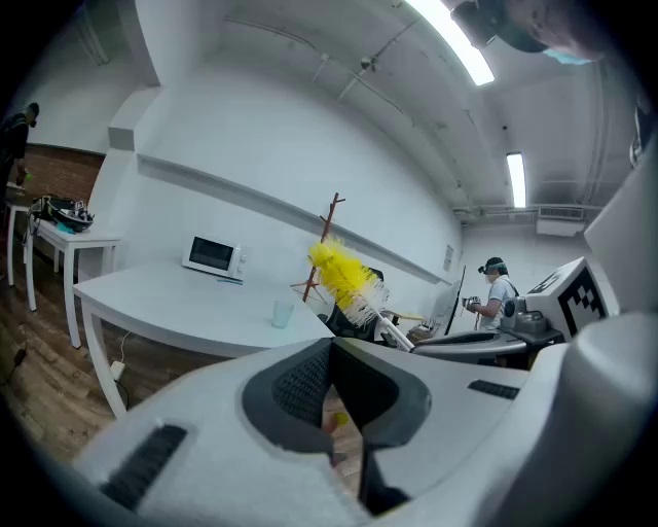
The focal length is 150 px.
The surface at (245,200) or the surface at (243,248), farther from camera?
[A] the surface at (245,200)
[B] the surface at (243,248)
A
If I'm looking through this camera, how far away is the surface at (400,310)?
[A] 2.4m
[B] 1.6m
A
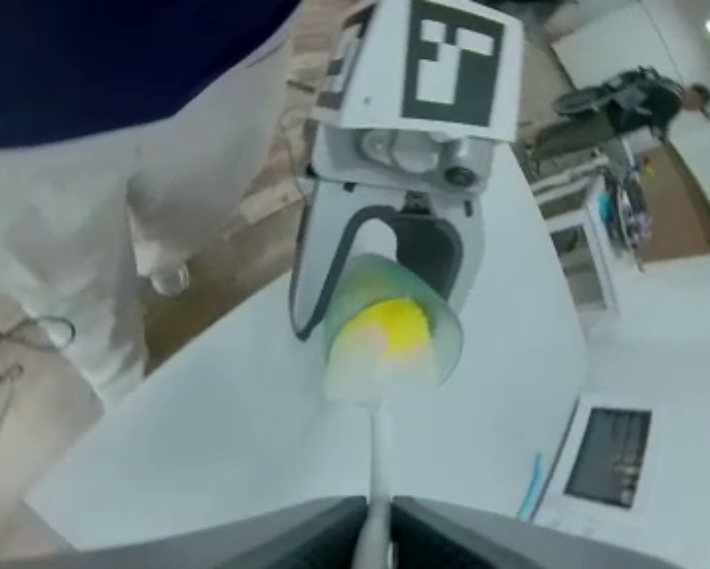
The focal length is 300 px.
The surface at (591,399) or the surface at (566,133), farther from camera?
[A] the surface at (591,399)
[B] the surface at (566,133)
B
If I'm looking through this camera, how far away is the surface at (488,393)?
[A] 0.3m
[B] 0.7m
[C] 0.5m
C
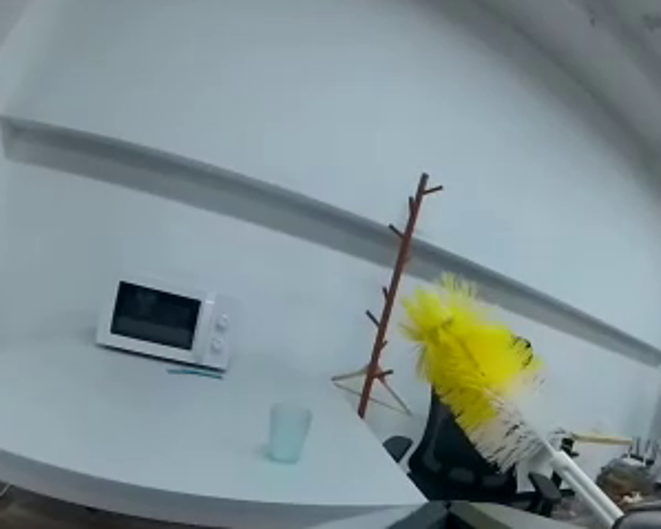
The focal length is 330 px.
The surface at (452,397) or the surface at (407,65), farther from camera?
[A] the surface at (452,397)
[B] the surface at (407,65)
B
If I'm looking through this camera, how far away is the surface at (653,428)?
[A] 2.0m
[B] 2.8m
A
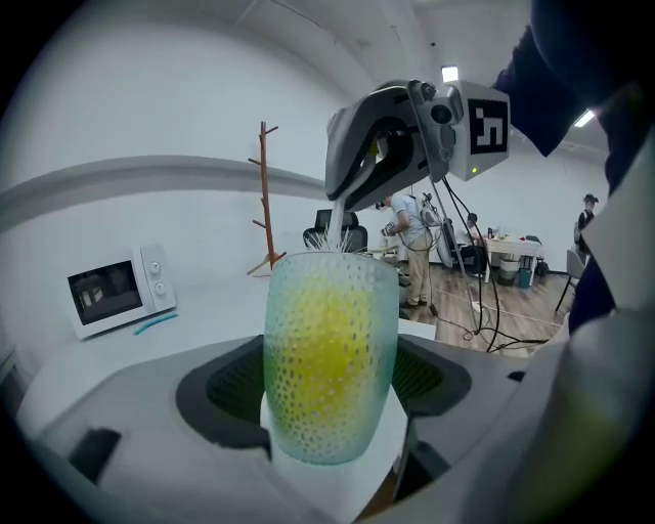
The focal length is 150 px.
The surface at (356,232) or the surface at (285,345), farther from camera?
[A] the surface at (356,232)
[B] the surface at (285,345)
A
If I'm looking through this camera, how far away is the surface at (426,182)?
[A] 1.8m
[B] 3.1m
B
